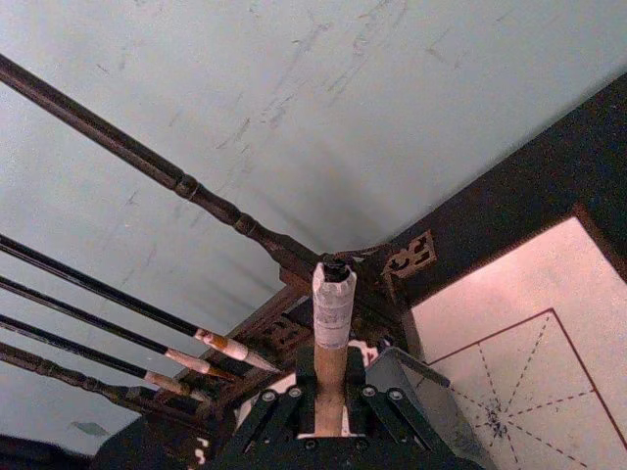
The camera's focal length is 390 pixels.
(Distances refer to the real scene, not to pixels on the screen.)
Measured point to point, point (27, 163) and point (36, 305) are 0.235 m apart.
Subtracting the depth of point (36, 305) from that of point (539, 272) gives -0.245 m.
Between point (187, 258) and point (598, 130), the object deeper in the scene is point (187, 258).
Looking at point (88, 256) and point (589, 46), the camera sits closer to point (589, 46).
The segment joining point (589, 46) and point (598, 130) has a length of 0.060 m.
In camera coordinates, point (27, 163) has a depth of 0.343 m.
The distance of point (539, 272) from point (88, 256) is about 0.431 m.
